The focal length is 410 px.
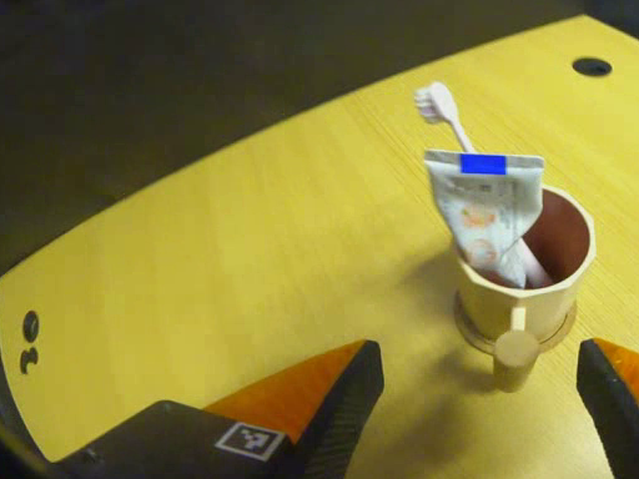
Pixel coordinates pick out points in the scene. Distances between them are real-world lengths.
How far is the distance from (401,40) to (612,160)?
0.902 ft

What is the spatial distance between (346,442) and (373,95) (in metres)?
0.432

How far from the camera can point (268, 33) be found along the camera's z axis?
1.063 ft

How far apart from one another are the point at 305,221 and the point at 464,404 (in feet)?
0.732

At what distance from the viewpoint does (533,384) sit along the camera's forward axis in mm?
224

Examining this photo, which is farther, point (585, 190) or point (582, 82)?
point (582, 82)

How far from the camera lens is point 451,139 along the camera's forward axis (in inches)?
14.64

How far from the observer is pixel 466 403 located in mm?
239

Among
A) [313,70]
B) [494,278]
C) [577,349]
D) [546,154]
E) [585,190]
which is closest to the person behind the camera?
[494,278]

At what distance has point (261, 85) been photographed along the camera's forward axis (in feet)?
1.258

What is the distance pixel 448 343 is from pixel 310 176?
22.9cm

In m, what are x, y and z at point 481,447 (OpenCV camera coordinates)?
(0.086, 0.161, 0.218)

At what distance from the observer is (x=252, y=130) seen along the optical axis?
44.2 cm

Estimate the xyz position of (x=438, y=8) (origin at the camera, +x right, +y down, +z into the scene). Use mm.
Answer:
(109, -283, 351)

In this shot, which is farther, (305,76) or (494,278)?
(305,76)

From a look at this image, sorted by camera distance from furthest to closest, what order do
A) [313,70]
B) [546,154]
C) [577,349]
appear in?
[313,70], [546,154], [577,349]

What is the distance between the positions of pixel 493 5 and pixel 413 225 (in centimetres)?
32.6

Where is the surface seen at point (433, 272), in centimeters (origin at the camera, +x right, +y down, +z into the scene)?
(8.7, 3.0, 30.0)

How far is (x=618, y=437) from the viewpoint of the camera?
0.249 feet

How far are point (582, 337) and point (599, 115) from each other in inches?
10.75

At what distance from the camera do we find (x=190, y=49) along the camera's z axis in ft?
1.024

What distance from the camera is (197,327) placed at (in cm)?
34.9

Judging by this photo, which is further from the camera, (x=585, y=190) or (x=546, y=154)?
(x=546, y=154)
